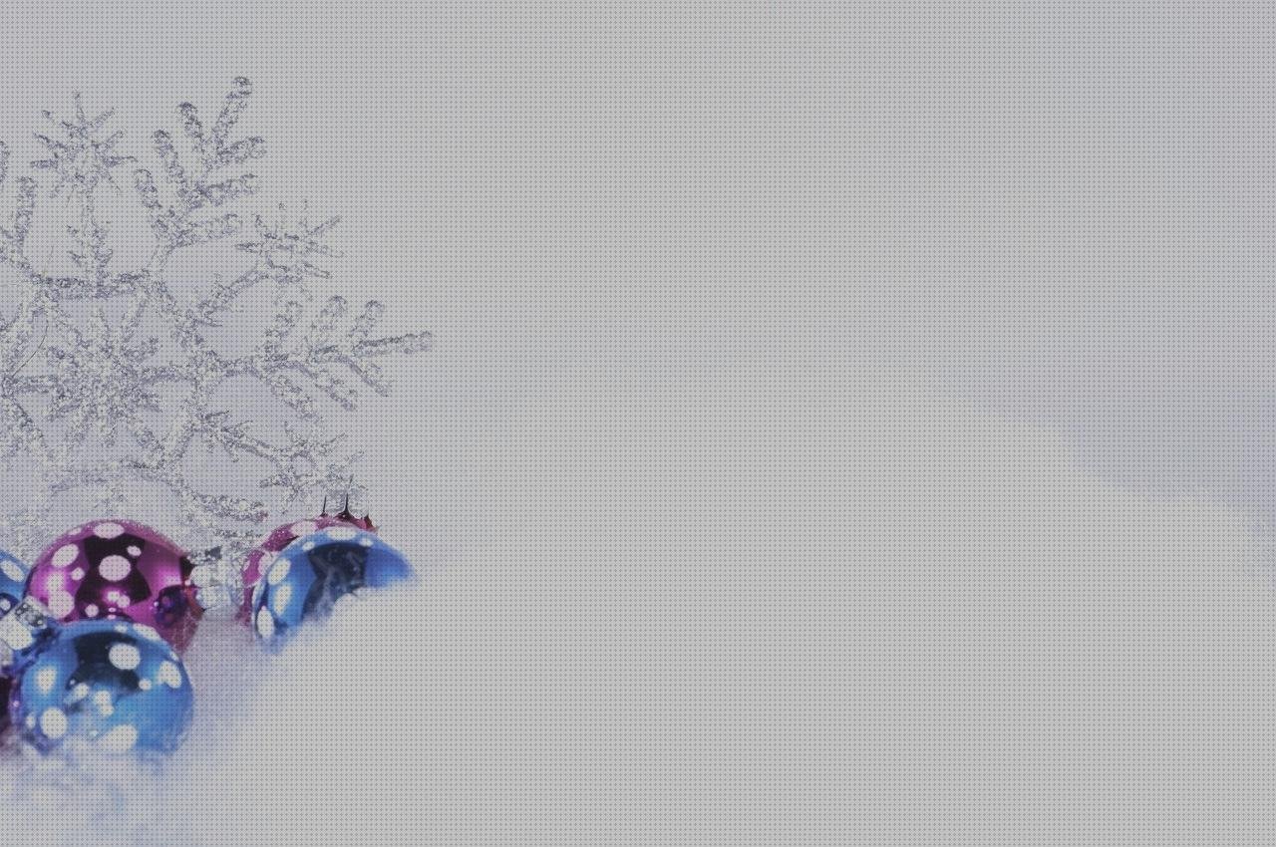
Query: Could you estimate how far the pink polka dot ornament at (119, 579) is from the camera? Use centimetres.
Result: Around 49.8cm.
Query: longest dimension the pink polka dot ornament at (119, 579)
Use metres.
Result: Around 0.039m.
